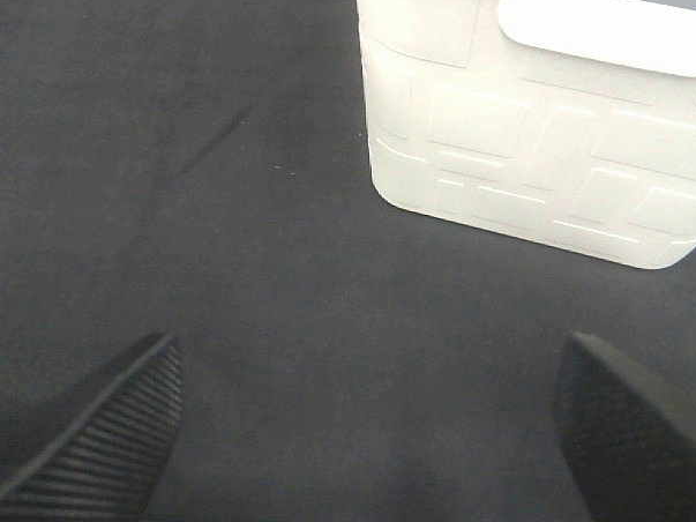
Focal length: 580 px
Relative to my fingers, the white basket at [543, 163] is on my right.
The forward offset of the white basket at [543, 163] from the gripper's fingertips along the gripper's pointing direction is 0.195 metres.
